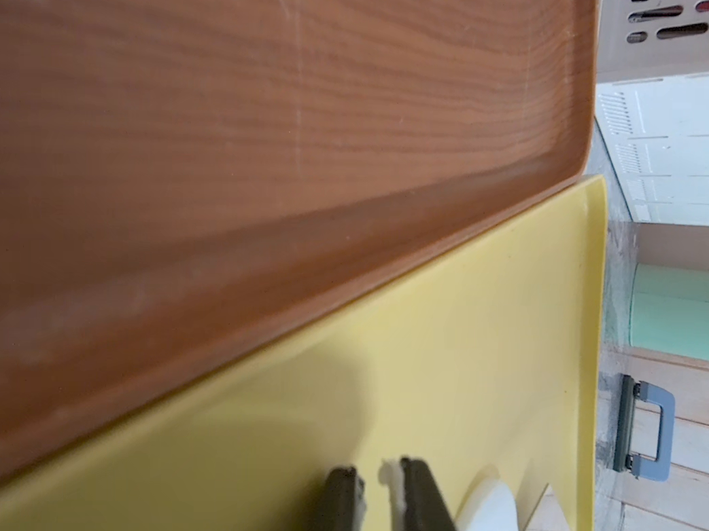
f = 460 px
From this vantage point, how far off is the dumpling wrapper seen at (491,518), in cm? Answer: 17.3 centimetres.
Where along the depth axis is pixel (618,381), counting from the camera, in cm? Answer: 52.6 centimetres.
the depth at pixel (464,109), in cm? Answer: 12.8 centimetres.
